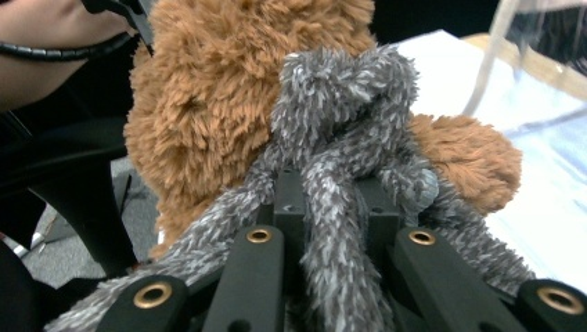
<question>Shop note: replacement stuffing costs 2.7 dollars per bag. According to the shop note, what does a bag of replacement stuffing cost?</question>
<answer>2.7 dollars</answer>
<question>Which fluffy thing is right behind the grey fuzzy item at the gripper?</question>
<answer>a brown fluffy plush</answer>
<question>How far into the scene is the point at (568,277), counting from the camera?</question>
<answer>21.7cm</answer>
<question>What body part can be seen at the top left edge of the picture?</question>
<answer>a person's arm</answer>
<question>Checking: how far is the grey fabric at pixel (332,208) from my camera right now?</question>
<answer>7.7cm</answer>
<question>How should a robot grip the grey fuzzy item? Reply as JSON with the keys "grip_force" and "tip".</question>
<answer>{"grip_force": "gentle", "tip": "Close softly around a thick part and avoid pulling on the pile"}</answer>
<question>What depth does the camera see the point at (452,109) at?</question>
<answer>37.7cm</answer>
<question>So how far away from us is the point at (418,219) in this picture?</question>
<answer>9.5cm</answer>
